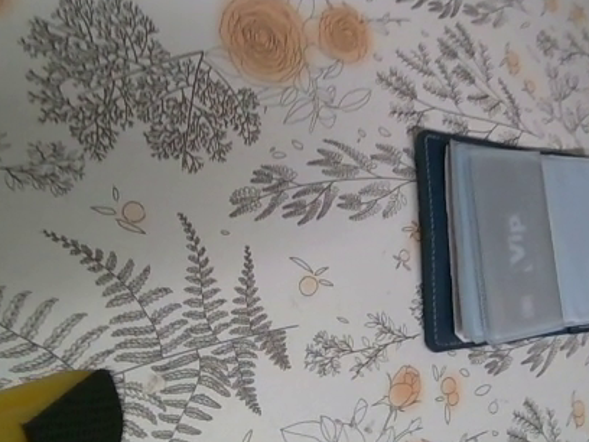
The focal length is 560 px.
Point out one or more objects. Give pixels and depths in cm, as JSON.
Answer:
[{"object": "greyish card", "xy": [516, 253], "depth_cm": 27.5}]

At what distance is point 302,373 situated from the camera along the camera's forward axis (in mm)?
224

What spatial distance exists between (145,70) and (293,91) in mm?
61

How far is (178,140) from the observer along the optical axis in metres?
0.211

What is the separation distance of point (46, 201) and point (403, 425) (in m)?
0.167

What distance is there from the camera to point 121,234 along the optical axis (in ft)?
0.648

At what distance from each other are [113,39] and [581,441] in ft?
1.001

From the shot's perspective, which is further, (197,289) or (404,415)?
(404,415)

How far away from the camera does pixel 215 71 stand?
221 mm

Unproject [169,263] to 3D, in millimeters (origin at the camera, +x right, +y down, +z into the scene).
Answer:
(-43, 15, 204)

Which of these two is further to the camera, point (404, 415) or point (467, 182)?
point (467, 182)

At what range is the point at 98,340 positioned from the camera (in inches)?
7.49

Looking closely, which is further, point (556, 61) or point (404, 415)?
point (556, 61)

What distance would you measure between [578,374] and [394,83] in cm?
19.4

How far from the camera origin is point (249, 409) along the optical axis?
21.1 cm

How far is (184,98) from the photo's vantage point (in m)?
0.214

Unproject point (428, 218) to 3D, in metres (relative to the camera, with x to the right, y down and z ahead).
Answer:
(0.063, -0.001, 0.259)

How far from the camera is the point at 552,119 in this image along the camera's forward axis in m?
0.325
